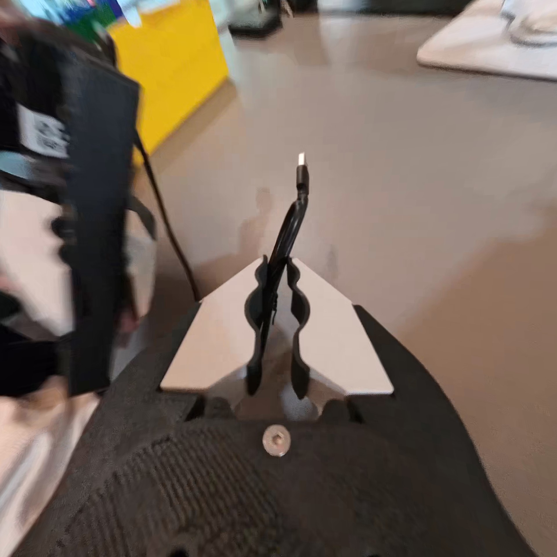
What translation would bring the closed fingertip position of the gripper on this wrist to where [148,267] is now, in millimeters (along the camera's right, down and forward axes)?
(-77, 8, -13)

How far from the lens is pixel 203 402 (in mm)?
62

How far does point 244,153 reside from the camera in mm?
310

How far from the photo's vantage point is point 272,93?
14.44 inches

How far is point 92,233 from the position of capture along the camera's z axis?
4.16 inches

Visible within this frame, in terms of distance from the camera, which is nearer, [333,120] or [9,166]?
[9,166]

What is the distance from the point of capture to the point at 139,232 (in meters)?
0.154

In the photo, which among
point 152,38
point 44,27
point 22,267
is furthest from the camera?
point 152,38

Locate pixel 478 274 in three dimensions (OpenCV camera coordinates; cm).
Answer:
(13.6, -0.3, 15.9)

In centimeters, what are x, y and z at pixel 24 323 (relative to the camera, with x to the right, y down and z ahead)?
(-29.0, 5.2, 26.6)

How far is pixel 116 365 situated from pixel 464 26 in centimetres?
55.2

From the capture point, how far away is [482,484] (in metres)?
0.047

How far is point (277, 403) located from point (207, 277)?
130 millimetres

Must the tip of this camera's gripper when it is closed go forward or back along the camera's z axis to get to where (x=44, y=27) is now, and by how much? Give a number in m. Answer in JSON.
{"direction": "back", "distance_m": 0.029}

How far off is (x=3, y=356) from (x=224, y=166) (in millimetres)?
330

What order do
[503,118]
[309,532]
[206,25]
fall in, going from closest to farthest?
[309,532] → [503,118] → [206,25]

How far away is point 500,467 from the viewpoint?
11.4 cm

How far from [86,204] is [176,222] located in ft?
0.623

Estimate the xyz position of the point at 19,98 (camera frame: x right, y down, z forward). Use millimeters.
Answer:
(-161, -112, 145)

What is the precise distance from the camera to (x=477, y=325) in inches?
5.72

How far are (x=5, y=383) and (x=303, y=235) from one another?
34.2 cm

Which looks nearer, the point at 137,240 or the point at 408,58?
the point at 137,240

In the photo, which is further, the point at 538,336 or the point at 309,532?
the point at 538,336

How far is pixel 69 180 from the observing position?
0.094 metres

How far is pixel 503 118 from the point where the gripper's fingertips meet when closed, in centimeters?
25.2

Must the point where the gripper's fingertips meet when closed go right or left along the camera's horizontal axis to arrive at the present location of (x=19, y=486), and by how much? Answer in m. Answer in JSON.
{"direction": "left", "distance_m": 0.193}

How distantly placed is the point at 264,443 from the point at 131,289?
10.9 cm
